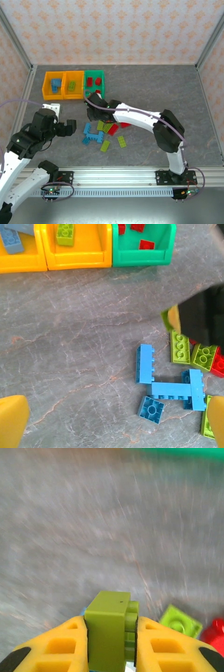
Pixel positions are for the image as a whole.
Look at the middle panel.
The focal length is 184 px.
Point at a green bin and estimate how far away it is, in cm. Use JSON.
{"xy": [141, 257], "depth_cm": 35.6}
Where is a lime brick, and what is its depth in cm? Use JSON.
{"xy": [64, 232], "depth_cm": 37.8}
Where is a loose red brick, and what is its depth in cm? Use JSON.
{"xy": [221, 364], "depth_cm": 32.1}
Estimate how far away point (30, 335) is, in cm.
32.1
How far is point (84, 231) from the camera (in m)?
0.41
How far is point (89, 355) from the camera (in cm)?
32.0
